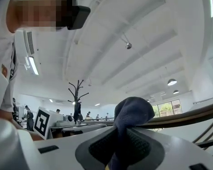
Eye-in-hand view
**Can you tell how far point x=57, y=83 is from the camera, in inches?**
203.3 inches

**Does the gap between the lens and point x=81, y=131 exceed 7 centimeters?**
yes

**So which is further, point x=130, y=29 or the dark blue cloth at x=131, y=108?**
point x=130, y=29

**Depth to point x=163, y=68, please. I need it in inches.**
154.5 inches

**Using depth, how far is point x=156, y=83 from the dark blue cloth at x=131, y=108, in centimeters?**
693.8 centimeters

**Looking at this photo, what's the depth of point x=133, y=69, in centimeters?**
455.2 centimeters

